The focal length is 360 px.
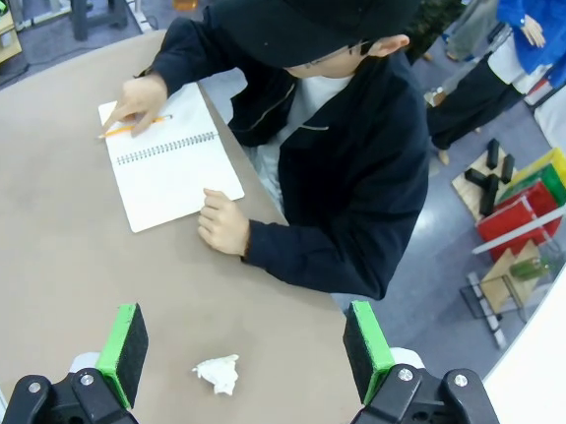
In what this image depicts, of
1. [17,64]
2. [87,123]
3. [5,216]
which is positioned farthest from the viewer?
[17,64]

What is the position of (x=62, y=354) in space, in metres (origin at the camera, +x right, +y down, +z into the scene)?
(-0.347, 0.221, 0.457)

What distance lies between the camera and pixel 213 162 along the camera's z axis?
0.652m

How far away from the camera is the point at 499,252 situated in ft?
6.114

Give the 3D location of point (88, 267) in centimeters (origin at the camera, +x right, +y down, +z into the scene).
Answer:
(-31.8, 8.8, 52.2)

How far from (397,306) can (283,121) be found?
48.28 inches

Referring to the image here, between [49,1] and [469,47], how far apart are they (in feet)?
10.529

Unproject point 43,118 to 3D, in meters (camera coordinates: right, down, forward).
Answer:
(-0.476, -0.192, 0.588)

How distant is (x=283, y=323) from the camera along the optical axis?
1.903ft

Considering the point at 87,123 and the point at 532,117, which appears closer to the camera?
the point at 87,123

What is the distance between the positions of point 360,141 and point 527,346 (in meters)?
0.680

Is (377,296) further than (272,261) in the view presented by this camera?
Yes

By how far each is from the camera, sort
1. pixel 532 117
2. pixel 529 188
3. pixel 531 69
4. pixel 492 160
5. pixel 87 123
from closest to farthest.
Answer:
pixel 87 123
pixel 531 69
pixel 529 188
pixel 492 160
pixel 532 117

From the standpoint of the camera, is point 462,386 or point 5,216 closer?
point 462,386

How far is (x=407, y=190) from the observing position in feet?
1.835

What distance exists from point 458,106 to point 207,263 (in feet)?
5.149

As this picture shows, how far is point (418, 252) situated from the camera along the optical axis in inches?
70.90

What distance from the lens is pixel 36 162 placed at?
55.4cm

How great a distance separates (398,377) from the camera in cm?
8.9

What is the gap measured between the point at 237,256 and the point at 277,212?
4.37 inches

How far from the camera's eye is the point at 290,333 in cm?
57.7

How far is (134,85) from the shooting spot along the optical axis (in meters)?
0.590

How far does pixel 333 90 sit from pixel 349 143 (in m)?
0.103
